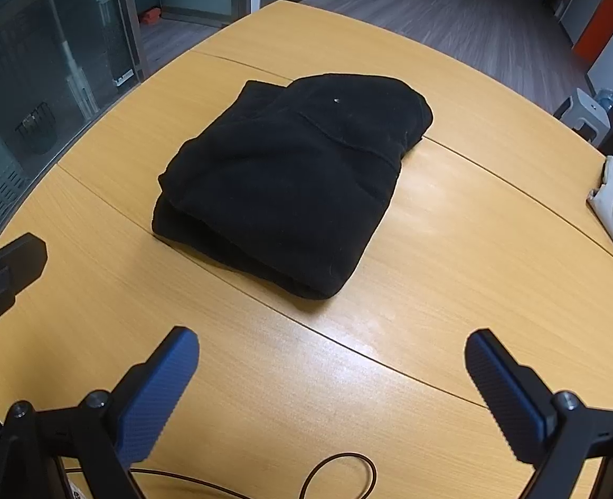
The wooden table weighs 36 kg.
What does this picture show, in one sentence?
A robot gripper's two fingers are open in front of a black folded garment on a wooden table.

Which sits further from the lens, the spot at (194, 160) or the table seen at (502, 298)? Tell me briefly.
The table seen at (502, 298) is farther.

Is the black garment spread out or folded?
Folded

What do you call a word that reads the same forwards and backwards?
A palindrome

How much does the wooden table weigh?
The wooden table weighs 36 kg.

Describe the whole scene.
A black piece of clothing lies in a neat bundle on a light wooden table with curved edges. Two dark gripper fingers with blue inner pads reach in from the bottom, and a thin black cable loops between them. Behind the table are a grey floor and a glass panel on the left.

how far between the spot at (565, 21) and the table seen at (502, 298)
Roughly is fine. Tell me briefly.
The distance is about 315 inches.

Can you tell how far the spot at (281, 106) is from the camera? Roughly is fine. Tell me briefly.
Maybe 17 inches.

